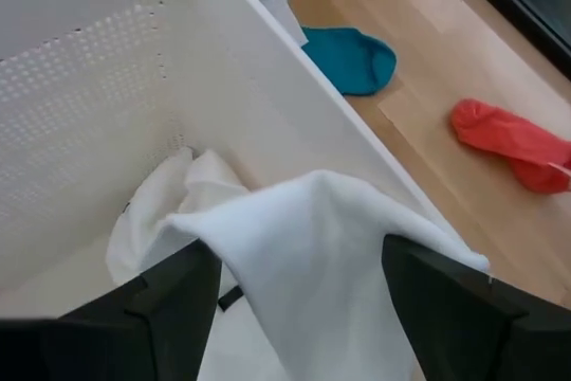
1. If the gripper must avoid moving toward the red sock @ x=493, y=130, should it shift right or left in the camera image?
Left
2. To keep clear of the red sock @ x=493, y=130, should the operator jog the gripper to the left or right, as seen in the camera image?
Left
